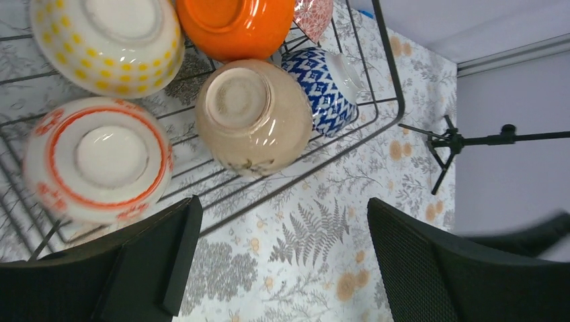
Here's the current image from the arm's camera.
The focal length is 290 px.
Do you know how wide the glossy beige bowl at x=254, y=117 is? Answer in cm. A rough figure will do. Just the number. 10
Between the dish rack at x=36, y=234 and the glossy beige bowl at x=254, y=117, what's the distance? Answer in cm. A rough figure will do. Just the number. 22
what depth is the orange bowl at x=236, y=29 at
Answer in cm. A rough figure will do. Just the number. 25
